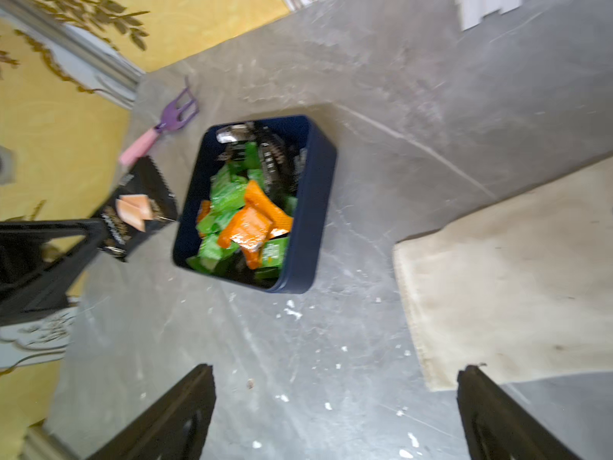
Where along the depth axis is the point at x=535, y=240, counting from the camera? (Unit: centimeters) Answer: 19.7 cm
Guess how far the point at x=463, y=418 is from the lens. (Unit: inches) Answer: 3.4 in
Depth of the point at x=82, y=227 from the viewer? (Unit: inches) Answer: 8.9 in
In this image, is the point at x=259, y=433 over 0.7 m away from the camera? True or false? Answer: false
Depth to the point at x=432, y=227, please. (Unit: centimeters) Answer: 24.9 cm
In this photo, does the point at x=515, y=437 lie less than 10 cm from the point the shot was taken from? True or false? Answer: true
